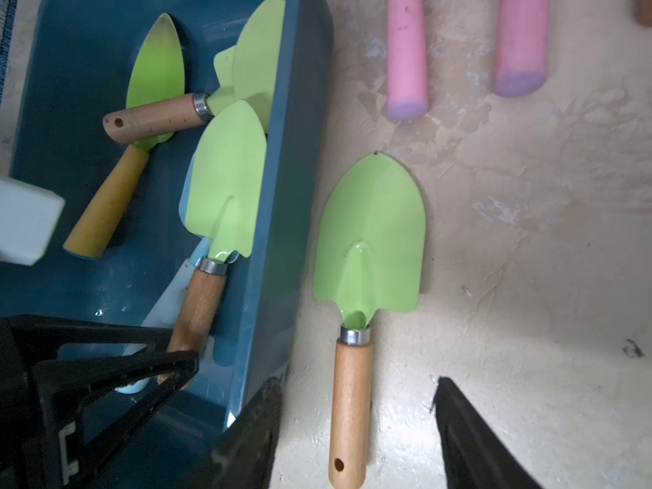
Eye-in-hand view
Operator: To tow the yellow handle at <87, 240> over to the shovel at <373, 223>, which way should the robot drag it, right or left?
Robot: right
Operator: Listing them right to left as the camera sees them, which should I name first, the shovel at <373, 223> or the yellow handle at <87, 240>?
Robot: the shovel
